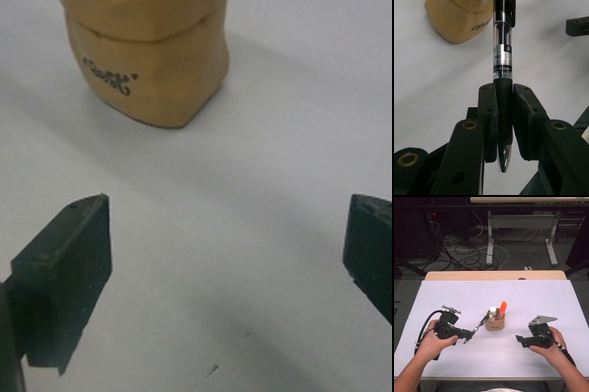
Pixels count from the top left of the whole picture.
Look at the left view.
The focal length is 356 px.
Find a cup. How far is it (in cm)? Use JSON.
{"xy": [149, 69], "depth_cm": 15.9}
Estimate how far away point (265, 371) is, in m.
0.133
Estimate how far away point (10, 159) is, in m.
0.194
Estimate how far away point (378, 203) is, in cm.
9.1
